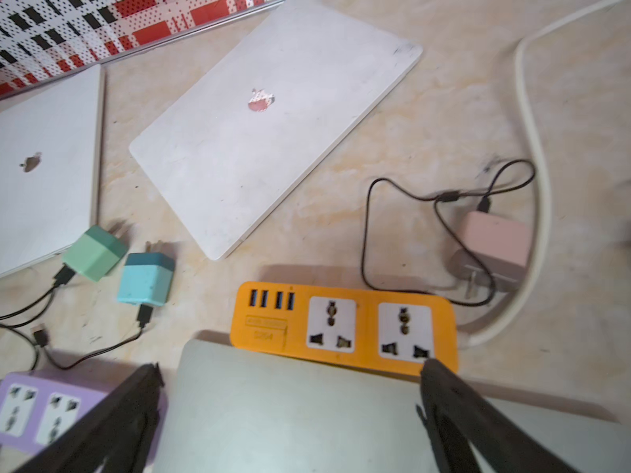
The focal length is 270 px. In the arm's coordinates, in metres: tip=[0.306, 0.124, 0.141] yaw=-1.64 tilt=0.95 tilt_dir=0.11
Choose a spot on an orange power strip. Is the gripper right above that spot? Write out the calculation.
Orange power strip: pixel (383, 330)
Where the gripper would land: (324, 382)
Gap right in the picture ≈ 0.044 m
Gap up in the picture ≈ 0.030 m
Picture right, in the arm's axes = (cos(yaw), sin(yaw)) = (cos(-1.64), sin(-1.64)) = (-0.069, -0.998)
Picture up, in the arm's axes = (-sin(yaw), cos(yaw)) = (0.998, -0.069)
Move = gap right × picture right + gap up × picture up = 0.044 × (-0.069, -0.998) + 0.030 × (0.998, -0.069) = (0.027, -0.046) m
New position = tip + move = (0.306, 0.124) + (0.027, -0.046) = (0.333, 0.078) m
Length of the move = √(0.027² + (-0.046)²) = 0.053 m
Lined up (within 0.02 m)? 0.053 ≥ 0.02, so no
